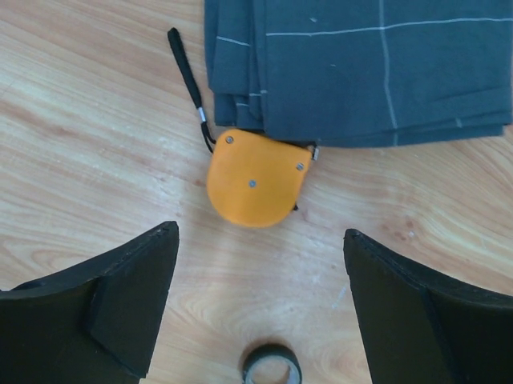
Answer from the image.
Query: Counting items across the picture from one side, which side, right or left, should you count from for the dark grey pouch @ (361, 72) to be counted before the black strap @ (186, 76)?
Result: Right
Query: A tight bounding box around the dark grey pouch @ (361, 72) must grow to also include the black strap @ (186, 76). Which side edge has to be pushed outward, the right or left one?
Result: Left
